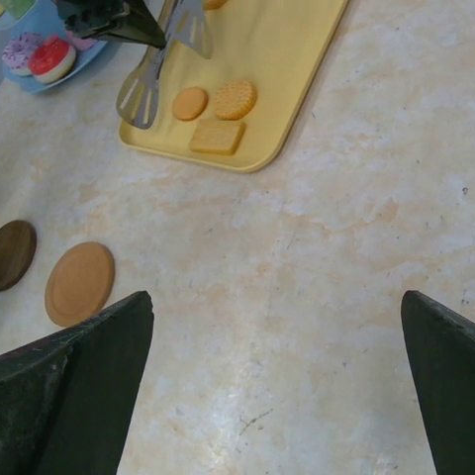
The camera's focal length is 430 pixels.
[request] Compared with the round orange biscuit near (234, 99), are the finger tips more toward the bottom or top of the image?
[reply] The finger tips are nearer the bottom of the image than the round orange biscuit near (234, 99).
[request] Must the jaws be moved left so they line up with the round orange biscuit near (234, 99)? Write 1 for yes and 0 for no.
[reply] 1
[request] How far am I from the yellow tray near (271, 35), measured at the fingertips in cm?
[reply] That's about 39.1cm.
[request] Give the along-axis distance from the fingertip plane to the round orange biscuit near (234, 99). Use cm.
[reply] 30.4cm ahead.
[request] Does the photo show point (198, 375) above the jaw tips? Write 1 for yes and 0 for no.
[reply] 0.
